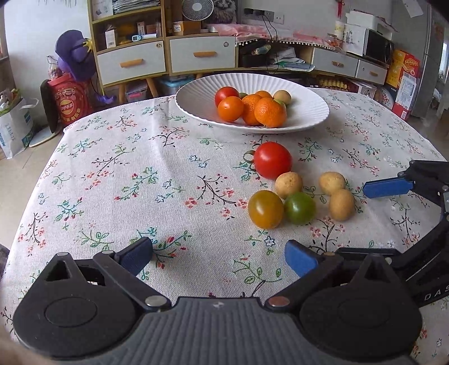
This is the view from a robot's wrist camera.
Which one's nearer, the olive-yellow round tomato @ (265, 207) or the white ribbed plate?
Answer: olive-yellow round tomato
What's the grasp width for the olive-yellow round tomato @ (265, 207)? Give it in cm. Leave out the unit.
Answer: 2.7
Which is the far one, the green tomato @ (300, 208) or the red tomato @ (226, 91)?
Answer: red tomato
